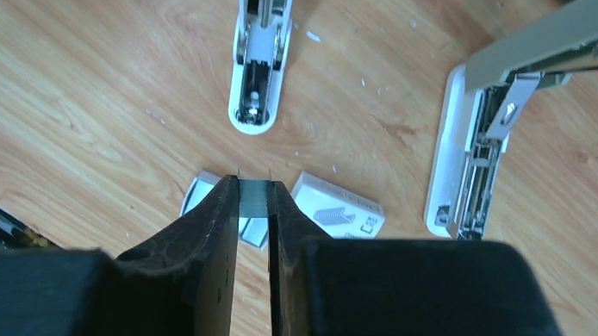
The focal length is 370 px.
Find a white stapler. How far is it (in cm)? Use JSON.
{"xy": [263, 57], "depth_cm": 18.7}
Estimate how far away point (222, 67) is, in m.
0.21
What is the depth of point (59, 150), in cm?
22.7
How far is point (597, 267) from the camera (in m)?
0.24
